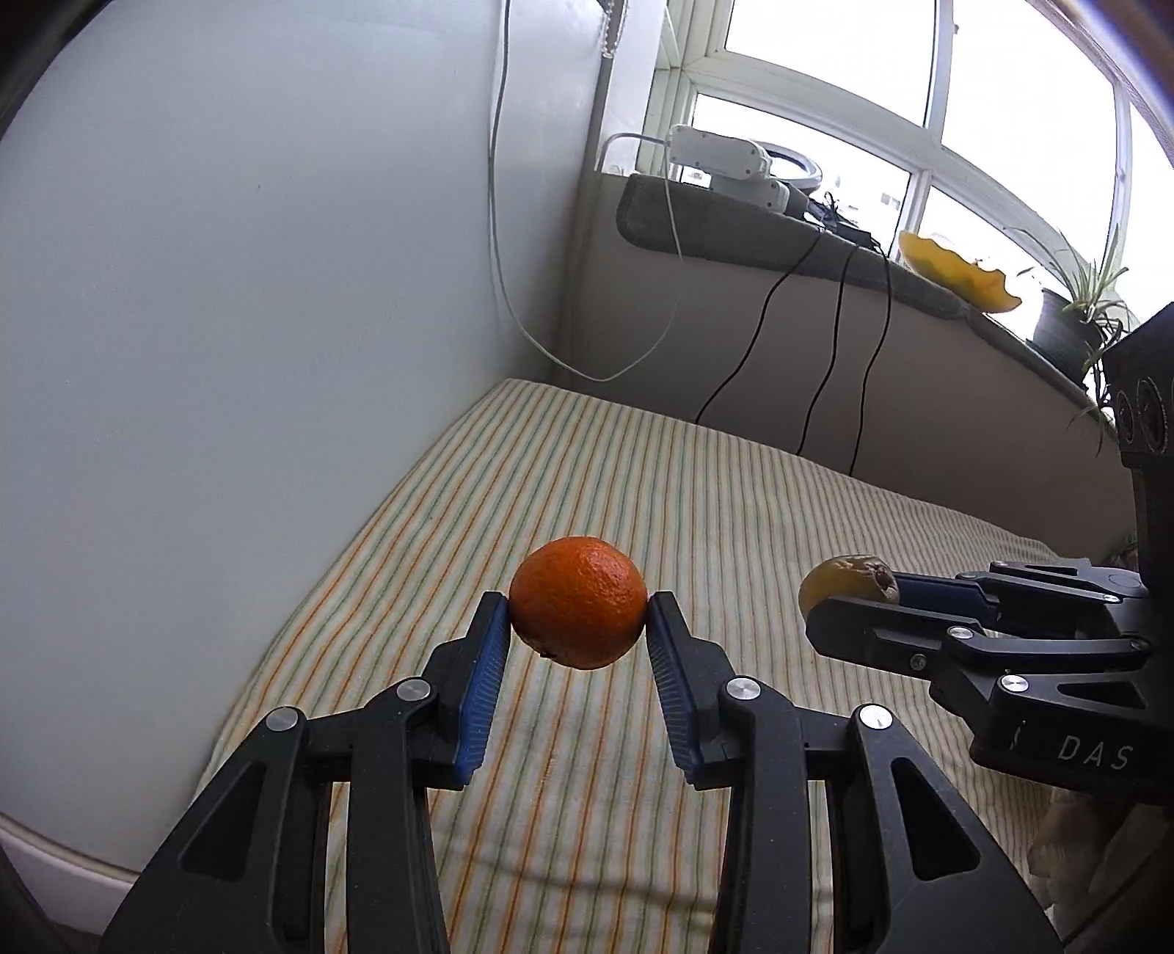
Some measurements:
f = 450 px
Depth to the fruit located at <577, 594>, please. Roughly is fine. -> 11 cm.
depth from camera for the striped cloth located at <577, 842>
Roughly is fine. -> 13 cm.
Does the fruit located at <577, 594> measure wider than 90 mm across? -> No.
